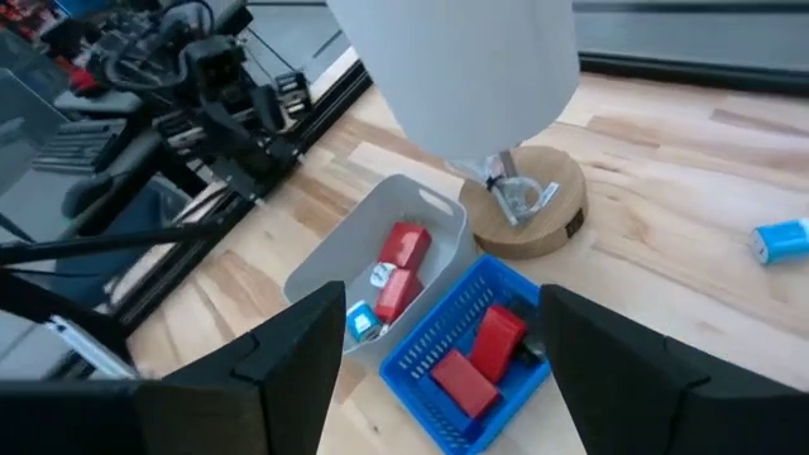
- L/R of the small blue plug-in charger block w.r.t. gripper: Right
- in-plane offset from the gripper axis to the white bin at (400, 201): 17 millimeters to the left, then 93 millimeters down
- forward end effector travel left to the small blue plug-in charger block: 208 millimeters
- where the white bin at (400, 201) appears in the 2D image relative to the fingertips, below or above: Above
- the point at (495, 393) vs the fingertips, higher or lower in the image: Lower
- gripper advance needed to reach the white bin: 398 millimeters
